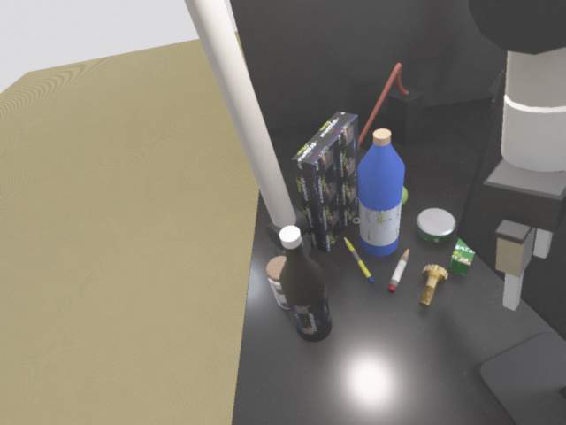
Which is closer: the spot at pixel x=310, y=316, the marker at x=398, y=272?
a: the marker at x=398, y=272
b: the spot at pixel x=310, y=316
b: the spot at pixel x=310, y=316
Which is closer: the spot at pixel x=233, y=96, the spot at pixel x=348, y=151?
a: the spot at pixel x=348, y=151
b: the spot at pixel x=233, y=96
b: the spot at pixel x=233, y=96
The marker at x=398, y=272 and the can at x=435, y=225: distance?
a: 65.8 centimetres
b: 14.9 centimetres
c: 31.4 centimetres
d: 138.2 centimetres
b: 14.9 centimetres
